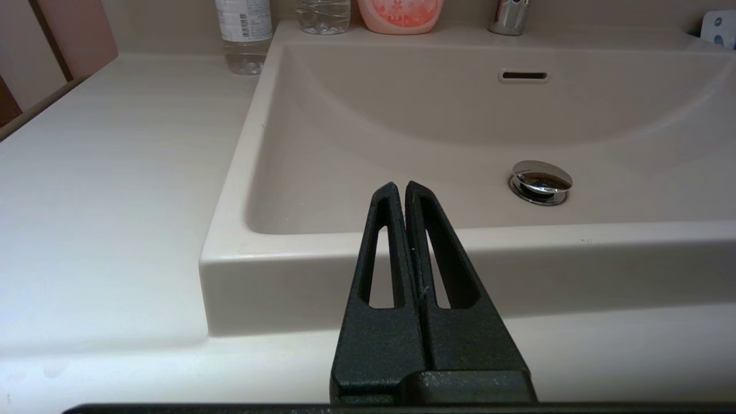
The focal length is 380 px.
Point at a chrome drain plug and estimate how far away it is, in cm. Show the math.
Pixel: (540, 181)
Edge pixels: (512, 173), (568, 192)
Size in the image = √((568 − 512)² + (192 − 173)²) = 59 px
Real size ≈ 6.1 cm
Depth = focal length × real size ÷ size in the image = 380 × 6.1 ÷ 59 = 39.3 cm
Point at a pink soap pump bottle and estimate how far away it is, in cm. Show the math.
Pixel: (392, 16)
Edge pixels: (363, 17), (438, 17)
Size in the image = 438 − 363 = 75 px
Real size ≈ 9.2 cm
Depth = focal length × real size ÷ size in the image = 380 × 9.2 ÷ 75 = 46.6 cm
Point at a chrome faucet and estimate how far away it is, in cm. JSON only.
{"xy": [507, 23], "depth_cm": 47.7}
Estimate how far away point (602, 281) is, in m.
0.192
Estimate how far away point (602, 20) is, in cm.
53.2
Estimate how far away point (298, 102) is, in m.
0.377
